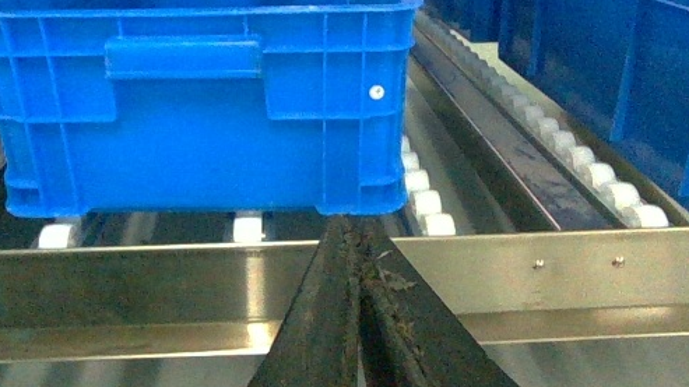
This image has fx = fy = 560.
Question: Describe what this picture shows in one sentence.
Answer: A blue plastic crate sits on a metal rack with white rollers, with more blue plastic at the upper right and a dark, worn gripper pointing in from the bottom.

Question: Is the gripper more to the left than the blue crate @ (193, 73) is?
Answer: No

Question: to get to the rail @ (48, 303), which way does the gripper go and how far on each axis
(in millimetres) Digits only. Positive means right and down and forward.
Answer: [-183, +239, +188]

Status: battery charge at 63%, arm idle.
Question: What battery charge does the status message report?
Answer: The battery charge is reported as 63%.

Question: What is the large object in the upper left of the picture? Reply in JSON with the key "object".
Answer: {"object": "blue plastic crate"}

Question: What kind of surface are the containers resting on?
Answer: A metal rack with white rollers

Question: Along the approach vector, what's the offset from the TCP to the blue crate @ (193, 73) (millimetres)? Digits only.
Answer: 255

